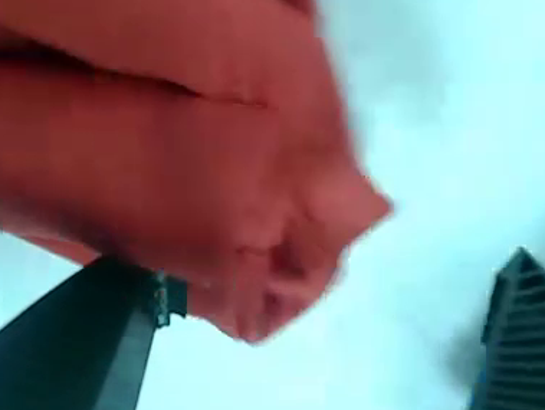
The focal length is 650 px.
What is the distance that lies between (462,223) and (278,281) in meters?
0.044

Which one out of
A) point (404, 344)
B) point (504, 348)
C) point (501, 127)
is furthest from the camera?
point (404, 344)

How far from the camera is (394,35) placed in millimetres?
129

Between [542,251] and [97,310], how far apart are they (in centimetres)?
10.4

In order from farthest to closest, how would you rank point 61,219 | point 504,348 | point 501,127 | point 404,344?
point 404,344
point 501,127
point 61,219
point 504,348

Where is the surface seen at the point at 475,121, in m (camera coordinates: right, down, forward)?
(0.043, -0.018, 0.140)

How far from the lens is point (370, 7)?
12.6 centimetres

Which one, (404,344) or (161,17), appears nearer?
(161,17)

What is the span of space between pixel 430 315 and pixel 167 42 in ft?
0.306

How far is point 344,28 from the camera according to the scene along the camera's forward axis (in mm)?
128

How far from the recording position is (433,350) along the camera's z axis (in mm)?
167

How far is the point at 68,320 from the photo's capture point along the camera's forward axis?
102mm

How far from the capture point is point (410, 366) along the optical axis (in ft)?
0.553

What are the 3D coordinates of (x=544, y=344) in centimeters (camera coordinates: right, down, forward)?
(3.8, 2.0, 9.8)

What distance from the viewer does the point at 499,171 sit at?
14.6 centimetres

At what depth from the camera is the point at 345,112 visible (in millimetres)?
134

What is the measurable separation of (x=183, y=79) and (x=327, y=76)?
28 mm

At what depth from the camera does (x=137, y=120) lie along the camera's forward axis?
0.387ft

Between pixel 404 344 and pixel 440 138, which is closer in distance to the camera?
pixel 440 138

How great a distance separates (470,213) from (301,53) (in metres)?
0.057

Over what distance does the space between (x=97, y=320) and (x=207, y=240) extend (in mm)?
30

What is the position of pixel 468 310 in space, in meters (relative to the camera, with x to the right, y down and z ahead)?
(0.047, 0.025, 0.162)

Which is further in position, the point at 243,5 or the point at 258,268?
the point at 258,268
